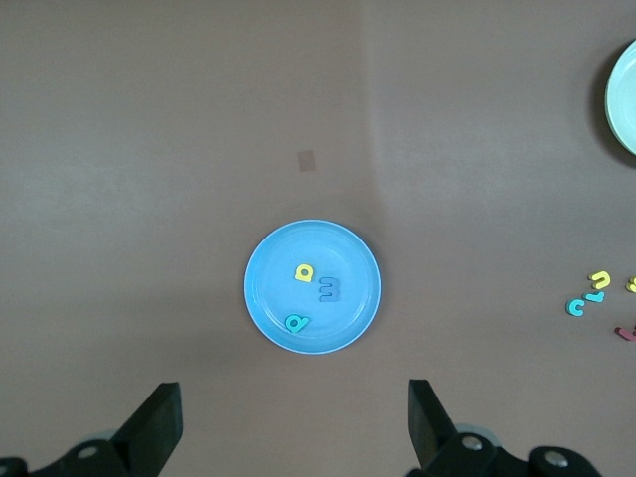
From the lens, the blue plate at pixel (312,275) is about 22.8 in away.
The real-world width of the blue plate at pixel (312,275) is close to 7.8 in.
